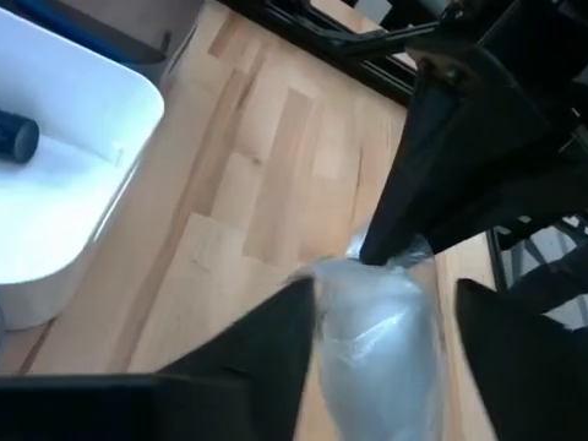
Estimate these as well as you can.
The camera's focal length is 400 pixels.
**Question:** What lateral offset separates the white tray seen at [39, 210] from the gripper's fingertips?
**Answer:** From here, 19.7 cm left.

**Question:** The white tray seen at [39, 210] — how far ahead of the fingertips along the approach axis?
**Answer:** I'd say 12.8 cm.

